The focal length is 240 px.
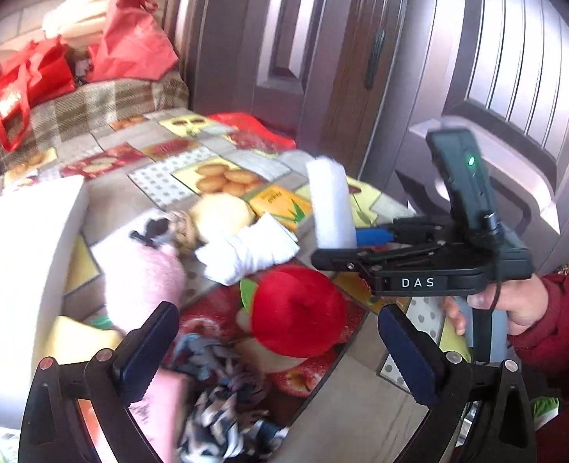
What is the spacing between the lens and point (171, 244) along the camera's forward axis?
192 millimetres

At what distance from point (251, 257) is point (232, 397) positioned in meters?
0.12

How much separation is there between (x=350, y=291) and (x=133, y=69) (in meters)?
0.77

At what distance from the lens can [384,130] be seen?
0.54 m

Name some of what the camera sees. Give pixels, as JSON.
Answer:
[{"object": "tangled patterned rope", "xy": [223, 395]}]

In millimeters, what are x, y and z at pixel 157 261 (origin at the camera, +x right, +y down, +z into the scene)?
(-93, 22, 158)

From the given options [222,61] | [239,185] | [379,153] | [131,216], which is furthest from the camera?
[222,61]

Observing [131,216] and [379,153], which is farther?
[379,153]

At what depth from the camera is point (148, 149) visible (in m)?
0.39

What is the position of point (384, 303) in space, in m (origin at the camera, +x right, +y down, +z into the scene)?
(0.102, 0.072, 0.221)

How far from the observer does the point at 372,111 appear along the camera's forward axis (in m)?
0.43

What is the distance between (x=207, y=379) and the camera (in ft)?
0.39

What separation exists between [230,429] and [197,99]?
891 millimetres

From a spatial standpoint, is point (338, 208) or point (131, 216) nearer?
point (338, 208)

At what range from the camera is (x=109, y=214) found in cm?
24.4

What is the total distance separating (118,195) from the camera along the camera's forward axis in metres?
0.27

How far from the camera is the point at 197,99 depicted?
717 millimetres

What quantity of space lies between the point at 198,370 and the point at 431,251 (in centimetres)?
17.0
